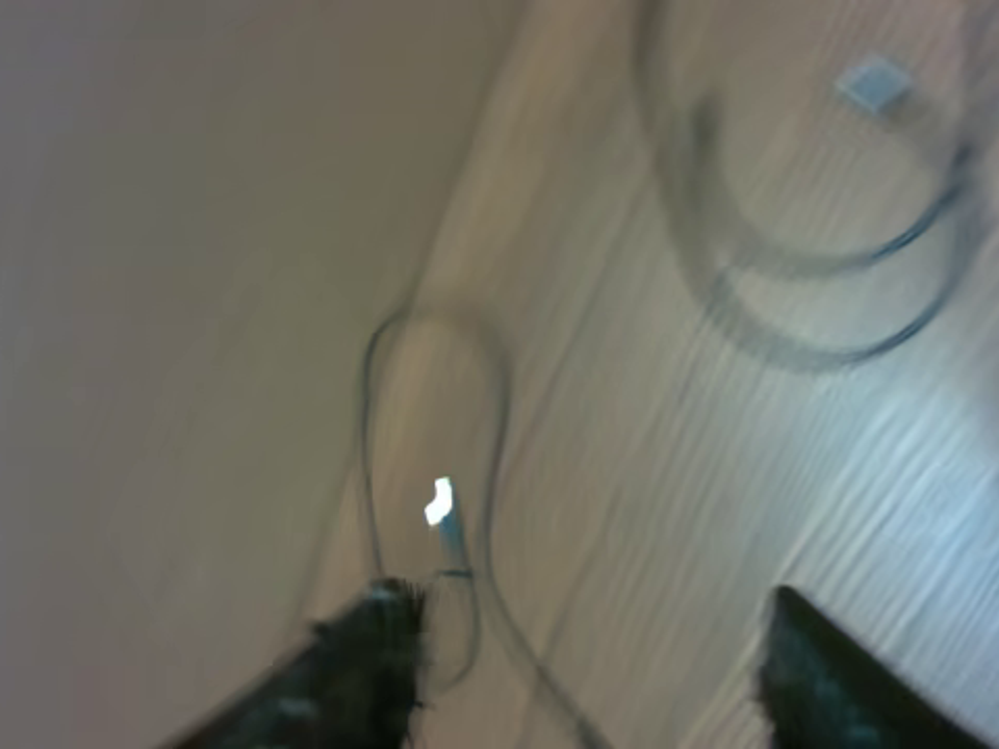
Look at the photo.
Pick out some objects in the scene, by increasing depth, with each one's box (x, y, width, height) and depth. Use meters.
- black cable: [633, 0, 362, 372], 0.450 m
- small white connector: [425, 476, 29, 50], 0.561 m

